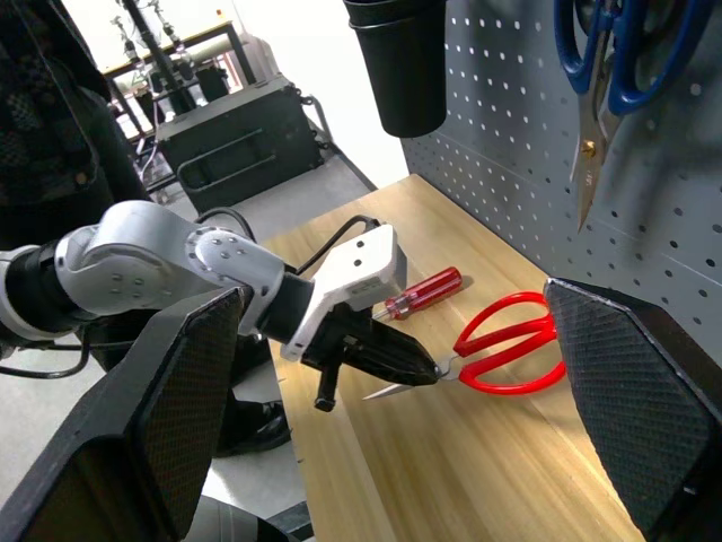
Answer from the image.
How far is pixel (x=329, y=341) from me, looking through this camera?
Approx. 0.305 m.
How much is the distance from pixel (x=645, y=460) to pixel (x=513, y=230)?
Approx. 0.436 m.
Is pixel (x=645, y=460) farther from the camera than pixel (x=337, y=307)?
No.
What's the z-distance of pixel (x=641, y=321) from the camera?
Approx. 0.072 m.
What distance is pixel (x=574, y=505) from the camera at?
Approx. 0.274 m.
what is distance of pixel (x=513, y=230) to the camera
Approx. 0.480 m.
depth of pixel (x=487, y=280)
Approx. 0.461 m.
